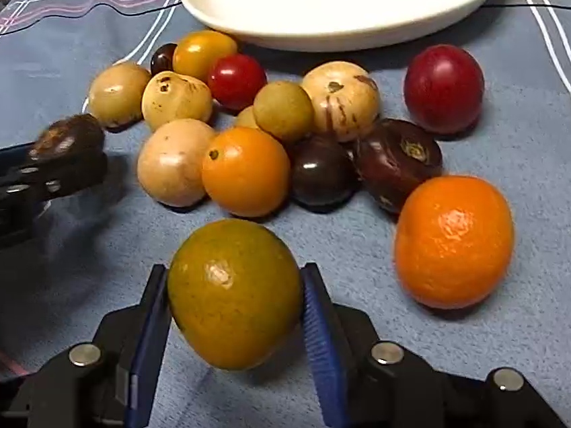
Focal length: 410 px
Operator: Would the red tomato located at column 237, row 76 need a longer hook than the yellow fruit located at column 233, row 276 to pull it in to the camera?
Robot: yes
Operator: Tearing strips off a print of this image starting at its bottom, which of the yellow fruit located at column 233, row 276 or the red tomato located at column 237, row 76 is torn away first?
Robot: the yellow fruit
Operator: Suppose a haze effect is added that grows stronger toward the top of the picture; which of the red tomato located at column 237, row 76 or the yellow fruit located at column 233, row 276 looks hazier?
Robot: the red tomato
